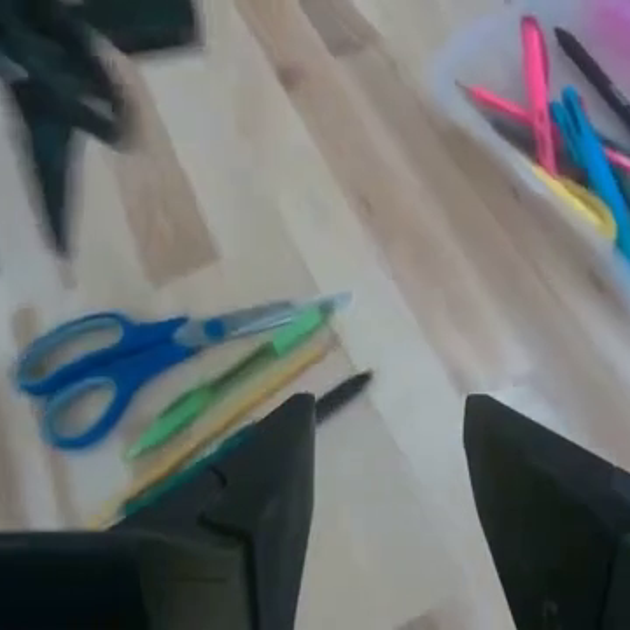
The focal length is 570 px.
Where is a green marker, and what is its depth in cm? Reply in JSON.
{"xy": [205, 394], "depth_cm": 31.9}
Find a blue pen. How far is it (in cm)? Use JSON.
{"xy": [578, 132], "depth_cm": 33.7}
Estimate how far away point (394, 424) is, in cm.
30.6
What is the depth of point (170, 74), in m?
0.420
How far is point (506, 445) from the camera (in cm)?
8.5
